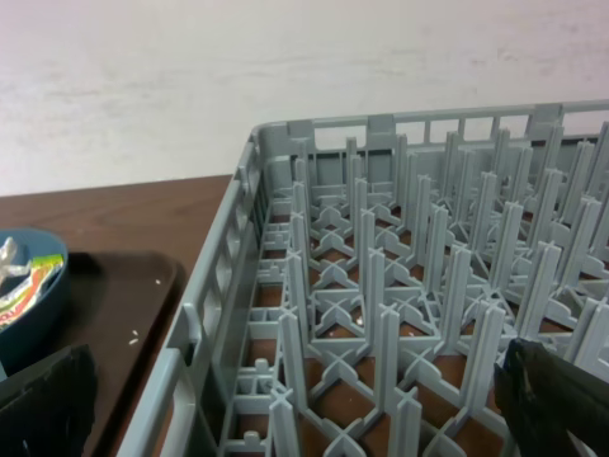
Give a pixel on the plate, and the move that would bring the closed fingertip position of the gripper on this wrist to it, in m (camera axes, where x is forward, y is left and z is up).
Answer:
(34, 319), offset (0.211, 0.202, -0.035)

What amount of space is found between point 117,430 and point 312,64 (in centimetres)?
46.4

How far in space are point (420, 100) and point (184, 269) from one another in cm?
39.1

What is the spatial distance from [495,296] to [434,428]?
0.14 m

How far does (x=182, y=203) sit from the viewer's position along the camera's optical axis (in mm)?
542

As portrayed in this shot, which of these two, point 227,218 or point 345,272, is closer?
point 227,218

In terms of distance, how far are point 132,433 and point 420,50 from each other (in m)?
0.54

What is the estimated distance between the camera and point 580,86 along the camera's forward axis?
584 mm

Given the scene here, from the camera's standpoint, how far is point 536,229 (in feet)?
1.24

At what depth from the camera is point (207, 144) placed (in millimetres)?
583

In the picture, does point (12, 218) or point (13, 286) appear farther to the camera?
point (12, 218)

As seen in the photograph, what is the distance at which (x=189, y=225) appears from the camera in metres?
0.49

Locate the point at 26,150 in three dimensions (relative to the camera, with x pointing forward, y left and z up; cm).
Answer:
(57.1, 39.9, 11.2)

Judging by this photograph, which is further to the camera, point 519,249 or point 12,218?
point 12,218

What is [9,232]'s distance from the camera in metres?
0.40

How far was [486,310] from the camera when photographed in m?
0.22

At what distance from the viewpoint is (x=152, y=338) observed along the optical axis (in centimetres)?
34.0

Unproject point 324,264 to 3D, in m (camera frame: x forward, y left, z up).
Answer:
(0.376, -0.018, -0.033)
